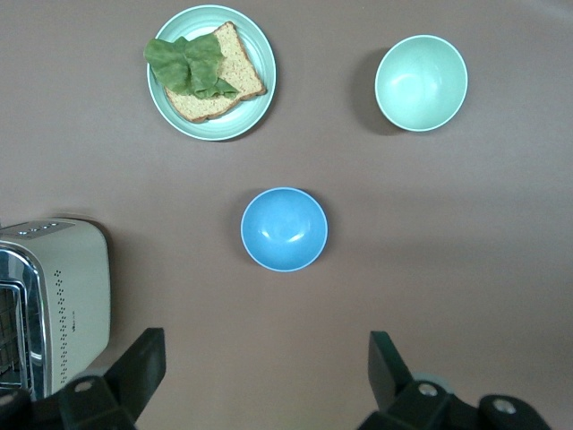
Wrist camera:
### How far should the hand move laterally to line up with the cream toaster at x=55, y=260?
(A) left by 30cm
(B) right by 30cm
A

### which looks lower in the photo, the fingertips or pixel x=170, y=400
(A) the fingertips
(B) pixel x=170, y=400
B

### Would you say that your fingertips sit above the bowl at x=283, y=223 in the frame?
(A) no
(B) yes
A

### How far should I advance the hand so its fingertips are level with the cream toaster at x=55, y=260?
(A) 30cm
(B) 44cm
A

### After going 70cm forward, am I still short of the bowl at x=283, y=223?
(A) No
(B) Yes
A

